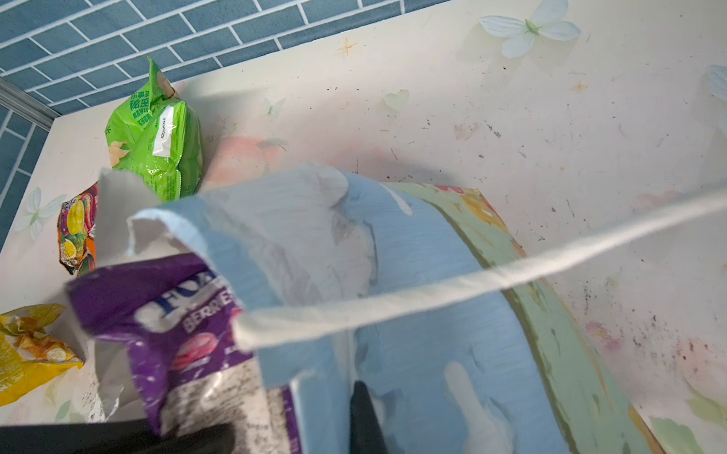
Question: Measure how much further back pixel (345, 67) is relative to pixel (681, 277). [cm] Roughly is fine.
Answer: 18

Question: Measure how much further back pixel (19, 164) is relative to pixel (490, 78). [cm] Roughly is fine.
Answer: 16

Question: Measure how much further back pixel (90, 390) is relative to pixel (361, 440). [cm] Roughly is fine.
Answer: 30

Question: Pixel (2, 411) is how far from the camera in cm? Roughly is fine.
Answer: 40

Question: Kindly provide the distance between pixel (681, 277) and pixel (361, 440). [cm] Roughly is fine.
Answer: 35

